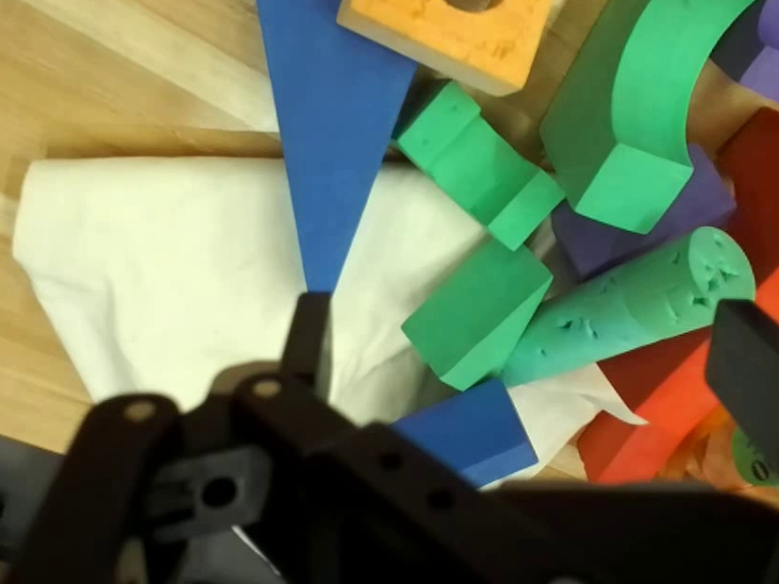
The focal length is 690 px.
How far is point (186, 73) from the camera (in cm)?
32.5
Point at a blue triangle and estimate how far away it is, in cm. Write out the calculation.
Position in the image: (339, 75)
Edges: (279, 128), (400, 107)
Size in the image = √((400 − 279)² + (128 − 107)²) = 123 px
Physical size ≈ 5.1 cm
Depth = focal length × physical size / size in the image = 690 × 5.1 / 123 = 28.6 cm
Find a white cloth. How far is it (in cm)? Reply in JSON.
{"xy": [155, 238], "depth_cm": 33.9}
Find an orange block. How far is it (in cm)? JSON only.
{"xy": [477, 44], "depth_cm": 26.3}
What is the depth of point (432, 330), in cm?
34.6
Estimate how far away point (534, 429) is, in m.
0.473
